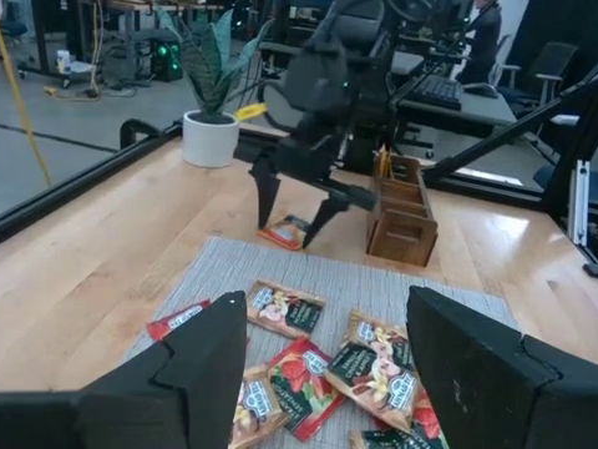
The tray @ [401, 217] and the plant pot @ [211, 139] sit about 34.3 cm from each other.
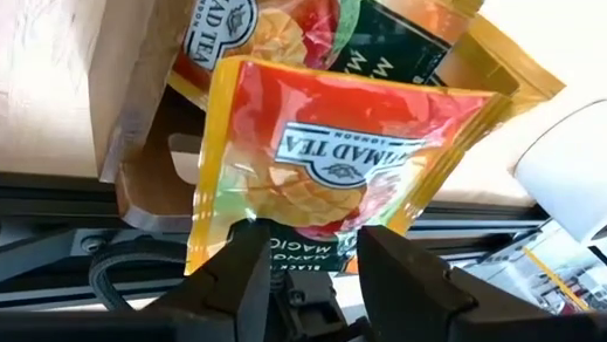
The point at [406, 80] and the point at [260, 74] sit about 4.2 cm from each other.
